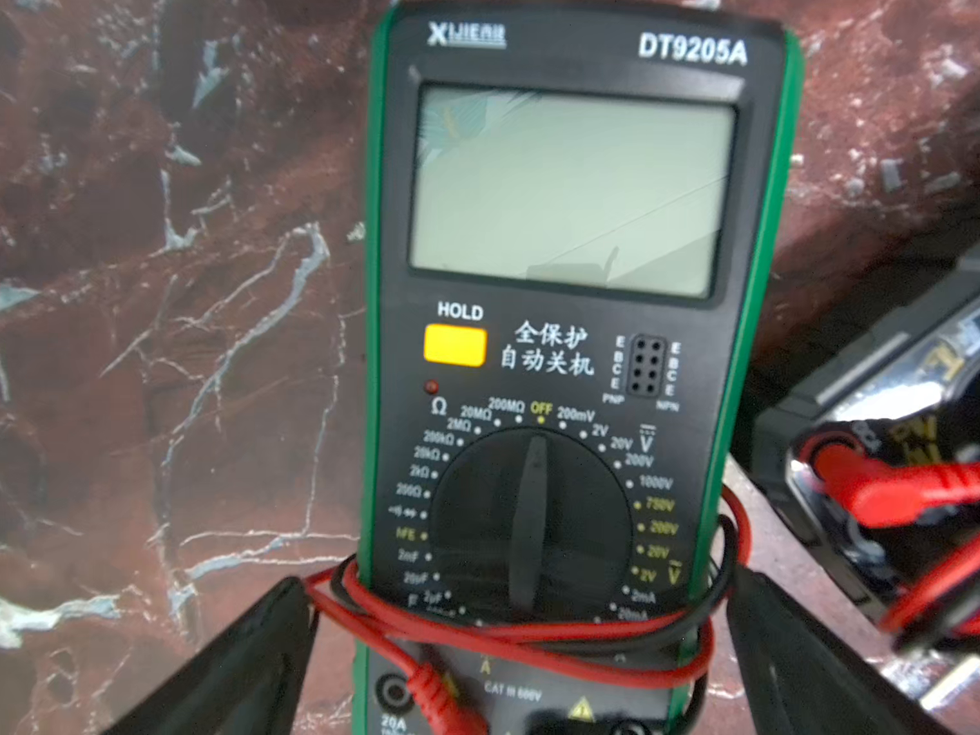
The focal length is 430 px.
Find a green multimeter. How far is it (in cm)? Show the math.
Location: (580, 134)
Endpoints: (368, 304), (755, 323)
Size in pixels = sqrt((755 - 368)**2 + (323 - 304)**2) = 387 px
Physical size ~ 7.9 cm
Depth = focal length * physical size / size in pixels = 430 * 7.9 / 387 = 8.8 cm
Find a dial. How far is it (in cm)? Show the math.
Location: (532, 527)
Endpoints: (431, 524), (631, 524)
Size in pixels = 631 - 431 = 200 px
Physical size ~ 4.3 cm
Depth = focal length * physical size / size in pixels = 430 * 4.3 / 200 = 9.2 cm
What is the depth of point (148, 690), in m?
0.16
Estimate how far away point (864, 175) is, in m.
0.11
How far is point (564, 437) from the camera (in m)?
0.09
